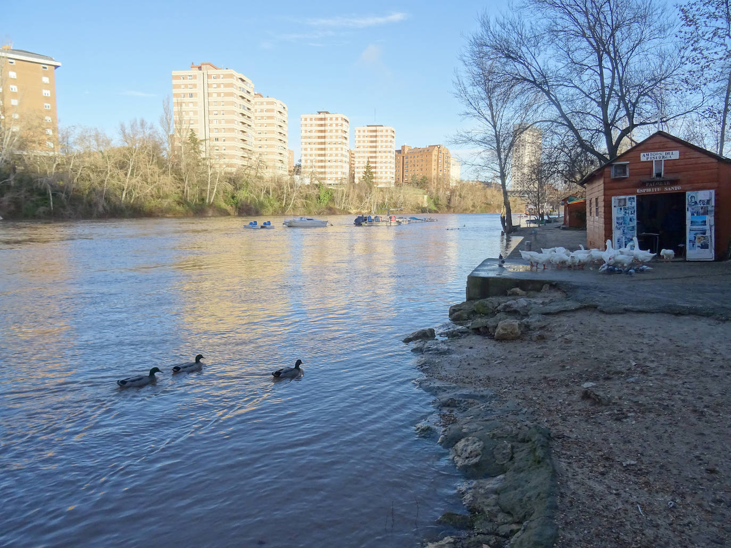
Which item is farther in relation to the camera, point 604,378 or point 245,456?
point 604,378

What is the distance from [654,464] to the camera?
4441 mm

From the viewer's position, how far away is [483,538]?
3959mm

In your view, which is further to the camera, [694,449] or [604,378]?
[604,378]

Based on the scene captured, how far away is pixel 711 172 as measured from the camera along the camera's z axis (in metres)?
15.5

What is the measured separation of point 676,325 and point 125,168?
77.3m

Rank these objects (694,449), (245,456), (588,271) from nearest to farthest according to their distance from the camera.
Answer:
(694,449)
(245,456)
(588,271)

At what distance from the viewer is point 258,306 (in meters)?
14.2

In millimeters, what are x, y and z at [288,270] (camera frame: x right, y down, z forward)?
(-3302, -159, 22797)

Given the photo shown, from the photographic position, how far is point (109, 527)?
14.5 ft

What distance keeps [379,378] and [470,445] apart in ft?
9.29

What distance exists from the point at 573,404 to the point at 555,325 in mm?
3379

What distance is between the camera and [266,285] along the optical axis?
18.3 meters

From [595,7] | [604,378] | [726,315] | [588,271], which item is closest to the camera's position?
[604,378]

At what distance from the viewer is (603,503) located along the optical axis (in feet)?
13.1

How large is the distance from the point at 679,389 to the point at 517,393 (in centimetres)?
179

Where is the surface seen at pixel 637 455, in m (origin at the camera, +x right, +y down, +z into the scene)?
(2.36, 1.58, 4.64)

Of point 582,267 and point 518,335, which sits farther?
point 582,267

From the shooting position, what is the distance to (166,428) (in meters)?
6.36

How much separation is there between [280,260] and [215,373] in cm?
1875

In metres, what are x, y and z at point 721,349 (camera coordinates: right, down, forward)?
(4.70, 1.00, 7.06)

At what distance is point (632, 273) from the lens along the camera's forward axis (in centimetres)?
1361

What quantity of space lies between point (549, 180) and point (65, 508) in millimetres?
33206
